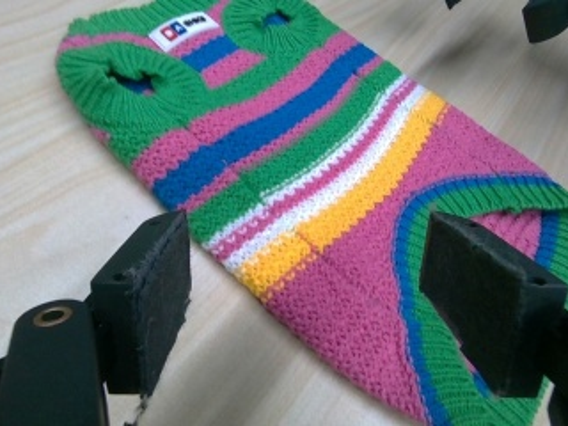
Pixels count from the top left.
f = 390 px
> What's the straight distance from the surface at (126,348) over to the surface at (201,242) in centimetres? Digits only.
8.4
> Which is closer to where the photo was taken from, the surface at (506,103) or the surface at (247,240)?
surface at (247,240)
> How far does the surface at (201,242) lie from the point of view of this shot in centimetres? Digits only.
15.0
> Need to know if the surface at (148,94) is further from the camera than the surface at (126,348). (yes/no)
yes
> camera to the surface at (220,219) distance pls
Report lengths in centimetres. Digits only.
15.4
